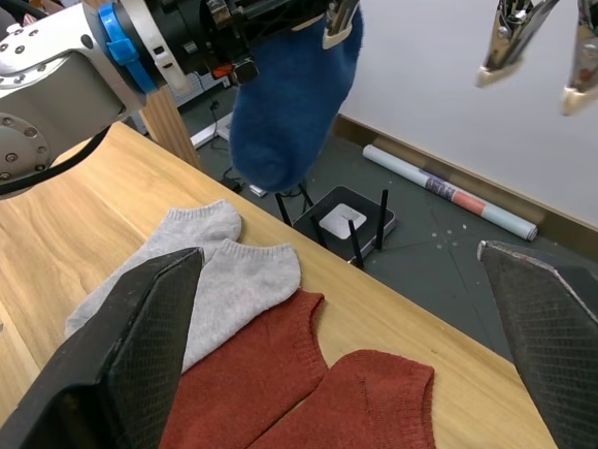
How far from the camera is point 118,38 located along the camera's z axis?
7.95 inches

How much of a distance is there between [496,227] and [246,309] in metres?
0.97

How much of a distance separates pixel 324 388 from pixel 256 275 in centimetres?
11.8

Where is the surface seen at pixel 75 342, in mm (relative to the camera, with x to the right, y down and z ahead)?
(-36, 19, 65)

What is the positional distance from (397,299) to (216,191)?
244 mm

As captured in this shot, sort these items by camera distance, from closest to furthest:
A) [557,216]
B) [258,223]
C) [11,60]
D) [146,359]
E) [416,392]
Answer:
[146,359] < [11,60] < [416,392] < [258,223] < [557,216]

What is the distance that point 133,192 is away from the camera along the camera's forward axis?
0.50m

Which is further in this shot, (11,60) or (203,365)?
(203,365)

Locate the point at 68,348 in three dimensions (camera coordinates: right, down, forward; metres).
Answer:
(-0.036, 0.020, 0.064)

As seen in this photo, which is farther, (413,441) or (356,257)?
(356,257)

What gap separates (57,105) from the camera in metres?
0.20

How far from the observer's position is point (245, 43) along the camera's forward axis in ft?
0.68

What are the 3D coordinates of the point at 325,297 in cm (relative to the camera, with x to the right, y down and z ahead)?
(2.3, 6.3, 35.1)

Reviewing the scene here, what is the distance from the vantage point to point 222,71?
222 millimetres

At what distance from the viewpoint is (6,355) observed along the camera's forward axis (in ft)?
1.22

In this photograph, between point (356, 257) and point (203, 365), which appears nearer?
point (203, 365)

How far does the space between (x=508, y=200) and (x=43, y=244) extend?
41.99 inches

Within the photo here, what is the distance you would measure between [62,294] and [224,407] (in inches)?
8.78

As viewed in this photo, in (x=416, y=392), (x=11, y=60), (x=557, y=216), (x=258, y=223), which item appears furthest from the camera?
(x=557, y=216)

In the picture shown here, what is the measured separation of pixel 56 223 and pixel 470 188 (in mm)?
1055

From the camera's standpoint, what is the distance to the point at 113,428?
0.203 feet

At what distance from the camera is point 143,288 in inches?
2.95

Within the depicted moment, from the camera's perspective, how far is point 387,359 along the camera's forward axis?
0.969 feet
